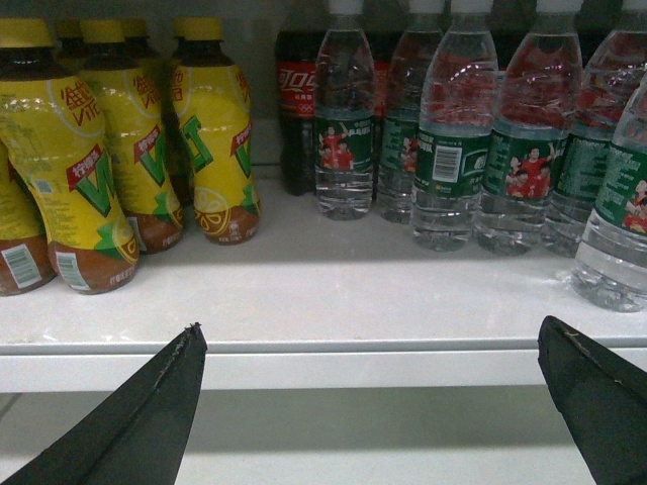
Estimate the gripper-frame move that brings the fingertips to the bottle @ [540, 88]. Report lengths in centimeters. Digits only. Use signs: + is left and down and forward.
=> (-16.1, -1.8, 27.4)
